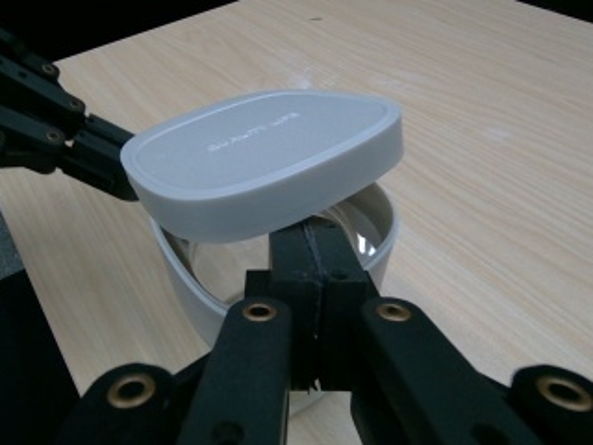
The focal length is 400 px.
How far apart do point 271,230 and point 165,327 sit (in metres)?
0.145

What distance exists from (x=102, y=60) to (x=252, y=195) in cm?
41.0

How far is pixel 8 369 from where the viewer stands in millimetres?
237

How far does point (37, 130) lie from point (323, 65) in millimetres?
303

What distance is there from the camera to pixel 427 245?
25.6cm

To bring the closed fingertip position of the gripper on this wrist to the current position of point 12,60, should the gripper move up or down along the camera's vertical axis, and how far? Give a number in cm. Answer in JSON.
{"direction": "up", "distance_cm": 8.1}

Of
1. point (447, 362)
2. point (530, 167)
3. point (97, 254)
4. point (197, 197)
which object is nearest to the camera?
point (447, 362)

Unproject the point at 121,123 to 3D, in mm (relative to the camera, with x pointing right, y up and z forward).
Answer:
(-152, 86, 337)

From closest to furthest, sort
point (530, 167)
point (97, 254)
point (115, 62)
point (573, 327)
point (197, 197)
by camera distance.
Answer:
point (197, 197) → point (573, 327) → point (97, 254) → point (530, 167) → point (115, 62)

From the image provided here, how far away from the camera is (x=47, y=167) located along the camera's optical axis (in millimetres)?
158

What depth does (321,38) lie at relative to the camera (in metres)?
0.439

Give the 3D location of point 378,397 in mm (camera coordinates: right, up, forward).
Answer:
(14, -31, 71)

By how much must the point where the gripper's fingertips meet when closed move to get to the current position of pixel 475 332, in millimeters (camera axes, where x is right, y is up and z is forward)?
(94, -50, 106)

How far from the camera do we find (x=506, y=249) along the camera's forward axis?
0.838 ft

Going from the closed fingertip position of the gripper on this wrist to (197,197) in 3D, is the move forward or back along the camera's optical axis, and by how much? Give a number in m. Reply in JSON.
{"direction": "back", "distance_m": 0.025}

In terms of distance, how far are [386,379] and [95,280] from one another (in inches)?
8.53

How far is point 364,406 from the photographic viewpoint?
76 millimetres

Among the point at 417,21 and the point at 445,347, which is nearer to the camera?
the point at 445,347

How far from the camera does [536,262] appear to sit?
250mm

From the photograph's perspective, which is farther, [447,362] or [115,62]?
[115,62]

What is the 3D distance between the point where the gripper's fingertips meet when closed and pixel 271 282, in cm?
3.4

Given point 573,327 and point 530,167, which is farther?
point 530,167

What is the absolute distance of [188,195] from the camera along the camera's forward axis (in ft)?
0.290

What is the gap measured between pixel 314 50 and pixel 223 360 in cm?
41.3

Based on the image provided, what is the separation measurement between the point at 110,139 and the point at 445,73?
0.329m

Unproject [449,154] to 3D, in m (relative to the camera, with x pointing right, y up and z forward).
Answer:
(0.115, 0.051, 0.313)

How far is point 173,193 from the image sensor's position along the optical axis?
90mm
